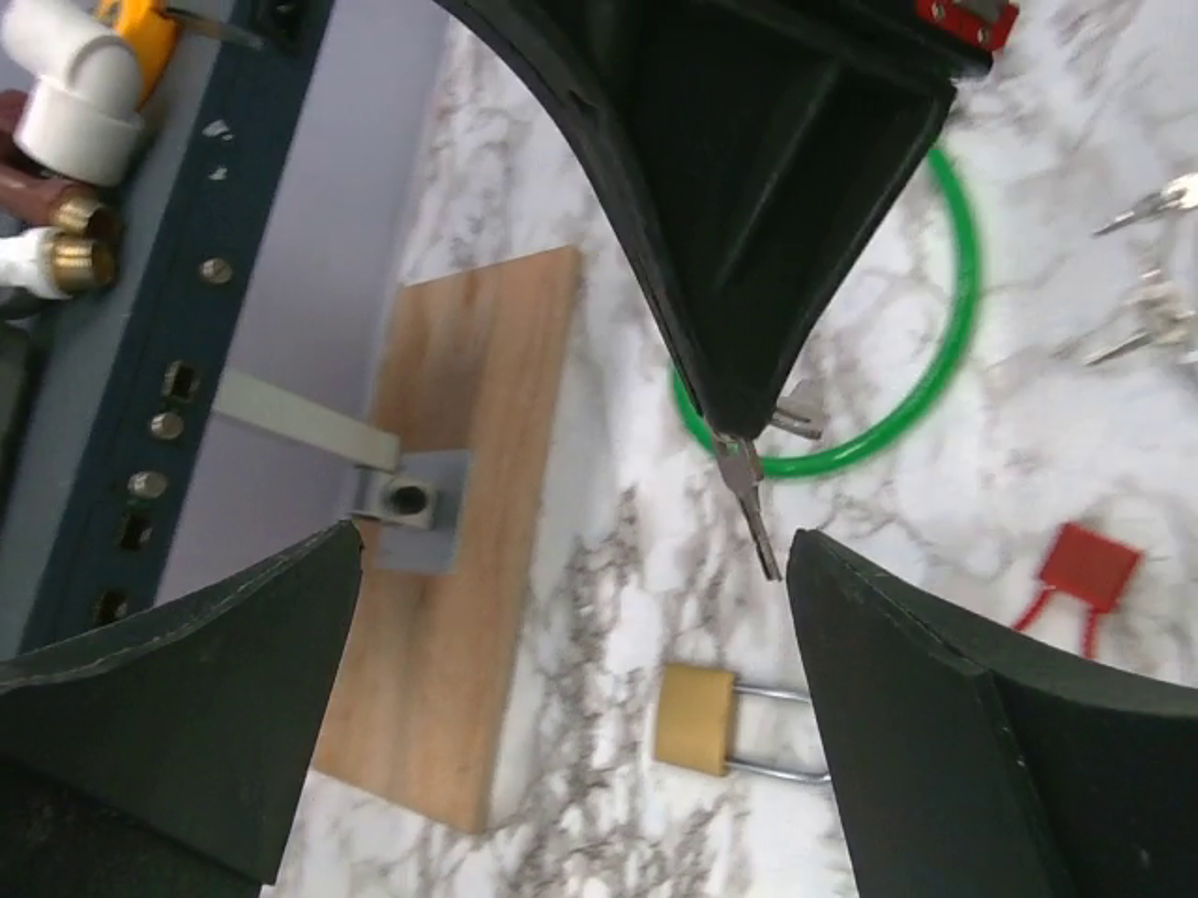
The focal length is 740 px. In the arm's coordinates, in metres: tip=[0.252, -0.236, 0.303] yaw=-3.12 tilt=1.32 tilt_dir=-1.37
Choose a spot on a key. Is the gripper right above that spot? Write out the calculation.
Key: at (738, 463)
Spot straight below the gripper: (930, 672)
Offset right in the image ~ 0.021 m, after correcting for the viewing angle (in raw pixels, the point is left of the landing spot)
Offset up in the image ~ 0.028 m
Image right, in the arm's axes = (cos(yaw), sin(yaw)) = (cos(-3.12), sin(-3.12)) = (-1.000, -0.022)
Image up, in the arm's axes = (-sin(yaw), cos(yaw)) = (0.022, -1.000)
Move = offset right * image right + offset up * image up = 0.021 * (-1.000, -0.022) + 0.028 * (0.022, -1.000) = (-0.020, -0.028) m
Goal = tip + move = (0.252, -0.236) + (-0.020, -0.028) = (0.232, -0.264) m
Length of the move = sqrt((-0.020)**2 + (-0.028)**2) = 0.034 m
Lined up (within 0.02 m)? 0.034 >= 0.02, so no
